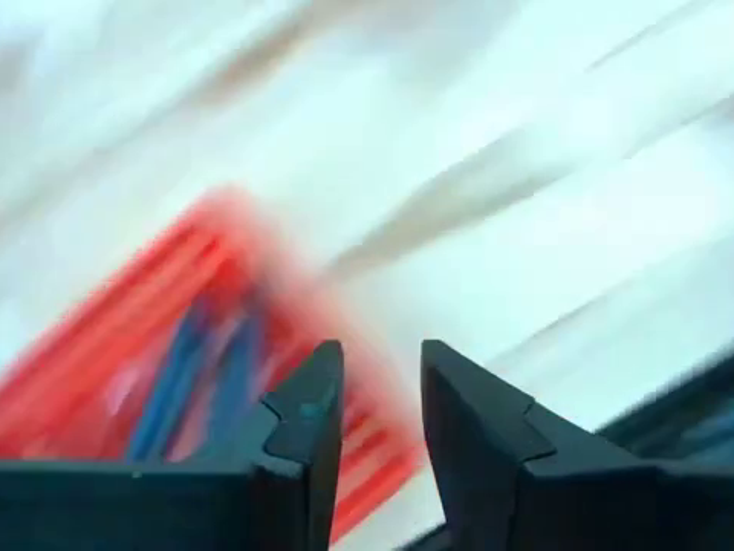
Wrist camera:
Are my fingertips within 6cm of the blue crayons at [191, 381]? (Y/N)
N
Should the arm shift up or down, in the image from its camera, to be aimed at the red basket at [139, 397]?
down
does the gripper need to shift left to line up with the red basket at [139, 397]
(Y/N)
Y
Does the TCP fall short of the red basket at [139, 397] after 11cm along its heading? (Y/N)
N
